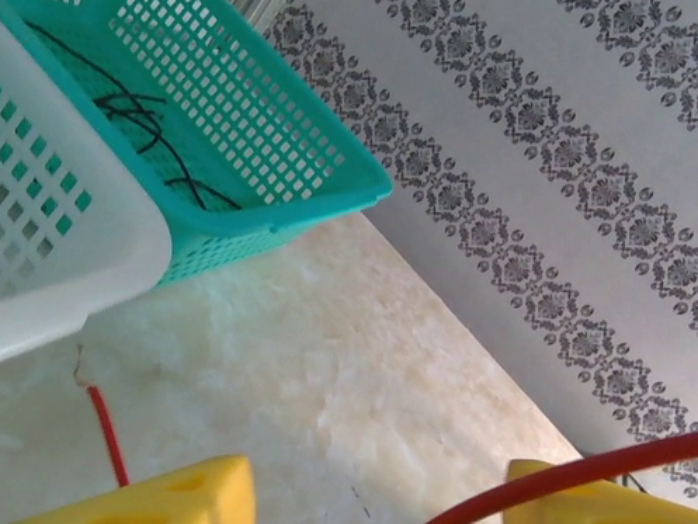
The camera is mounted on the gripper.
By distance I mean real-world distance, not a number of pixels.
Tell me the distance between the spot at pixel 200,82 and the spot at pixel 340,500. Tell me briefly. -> Straight line: 37.1 cm.
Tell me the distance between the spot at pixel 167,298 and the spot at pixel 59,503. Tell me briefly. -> Straight line: 14.7 cm.
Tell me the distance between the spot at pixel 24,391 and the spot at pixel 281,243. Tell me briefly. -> Straight line: 23.4 cm.
